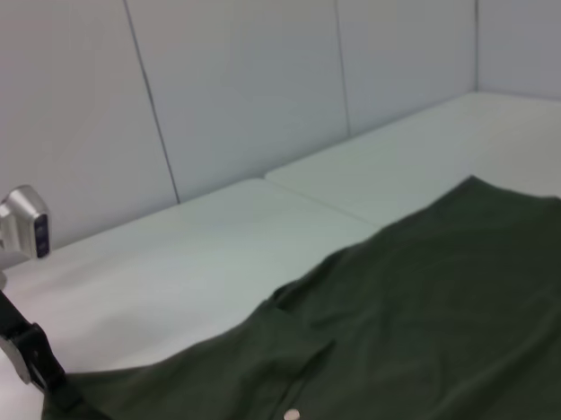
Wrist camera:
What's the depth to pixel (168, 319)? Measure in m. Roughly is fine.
0.64 m.
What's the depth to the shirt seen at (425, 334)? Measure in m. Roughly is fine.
0.52 m.
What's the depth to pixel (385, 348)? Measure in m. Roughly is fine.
0.51 m.
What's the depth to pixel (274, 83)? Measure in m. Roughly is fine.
1.03 m.
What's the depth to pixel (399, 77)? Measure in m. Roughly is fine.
1.18 m.
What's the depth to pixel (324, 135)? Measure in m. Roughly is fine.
1.12 m.
